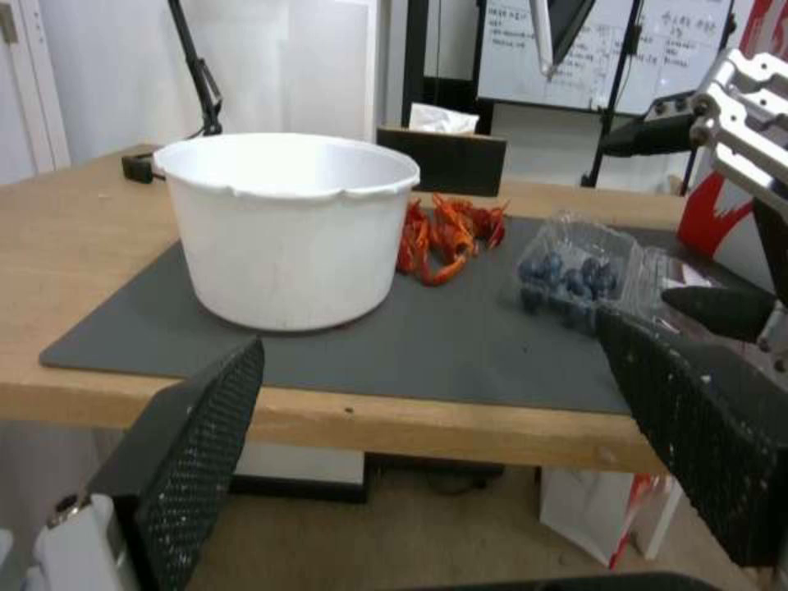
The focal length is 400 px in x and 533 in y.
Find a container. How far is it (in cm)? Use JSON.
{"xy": [291, 218], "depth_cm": 27.6}
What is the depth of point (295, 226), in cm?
27.9
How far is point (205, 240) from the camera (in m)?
0.295
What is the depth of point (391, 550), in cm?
110.0
